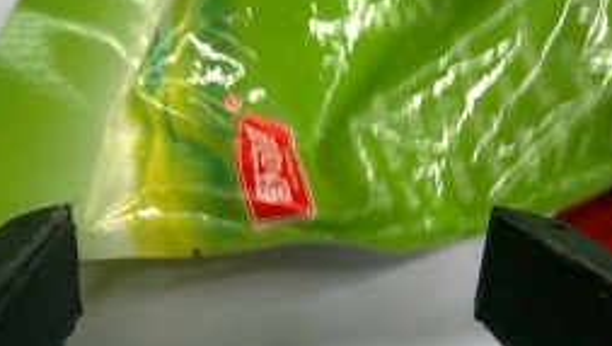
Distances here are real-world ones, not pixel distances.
The point at (156, 308) and the point at (168, 245): distance?
Answer:
21 millimeters
Need depth of the point at (567, 187) from the camera.
Answer:
150 millimeters
Estimate depth: the point at (168, 245).
Answer:
123 millimeters
Can you tell me whether the point at (156, 308) or the point at (543, 136) is closer to the camera?
Answer:
the point at (156, 308)
